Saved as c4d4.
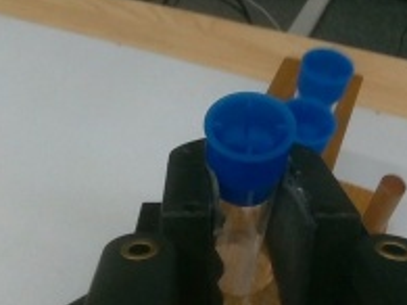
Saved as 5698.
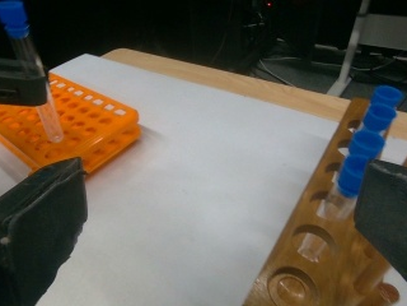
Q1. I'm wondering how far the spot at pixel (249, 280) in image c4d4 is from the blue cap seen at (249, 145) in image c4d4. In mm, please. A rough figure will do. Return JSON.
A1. {"estimate_mm": 36}

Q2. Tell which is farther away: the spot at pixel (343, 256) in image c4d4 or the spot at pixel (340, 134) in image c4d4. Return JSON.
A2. {"estimate": "spot at pixel (340, 134) in image c4d4"}

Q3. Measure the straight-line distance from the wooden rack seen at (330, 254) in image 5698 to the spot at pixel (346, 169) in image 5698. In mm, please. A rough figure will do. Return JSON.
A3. {"estimate_mm": 47}

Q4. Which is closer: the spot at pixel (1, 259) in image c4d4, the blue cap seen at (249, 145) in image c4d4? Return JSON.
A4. {"estimate": "blue cap seen at (249, 145) in image c4d4"}

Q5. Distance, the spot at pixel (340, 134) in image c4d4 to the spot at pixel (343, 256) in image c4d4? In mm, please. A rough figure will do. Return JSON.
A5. {"estimate_mm": 103}

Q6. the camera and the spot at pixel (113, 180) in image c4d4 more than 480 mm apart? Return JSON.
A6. {"estimate": false}

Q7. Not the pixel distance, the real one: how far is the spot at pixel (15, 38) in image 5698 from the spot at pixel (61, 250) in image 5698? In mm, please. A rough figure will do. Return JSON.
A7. {"estimate_mm": 174}

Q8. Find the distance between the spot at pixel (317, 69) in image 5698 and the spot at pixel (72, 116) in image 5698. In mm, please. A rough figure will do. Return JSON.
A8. {"estimate_mm": 1811}

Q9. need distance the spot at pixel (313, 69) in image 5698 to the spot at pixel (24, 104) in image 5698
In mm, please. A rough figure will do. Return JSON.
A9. {"estimate_mm": 1901}

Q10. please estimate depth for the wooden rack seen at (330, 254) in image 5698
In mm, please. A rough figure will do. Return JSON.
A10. {"estimate_mm": 150}

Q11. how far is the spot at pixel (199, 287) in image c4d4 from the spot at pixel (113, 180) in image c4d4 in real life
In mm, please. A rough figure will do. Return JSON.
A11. {"estimate_mm": 199}

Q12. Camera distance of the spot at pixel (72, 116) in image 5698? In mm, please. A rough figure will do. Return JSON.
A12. {"estimate_mm": 332}

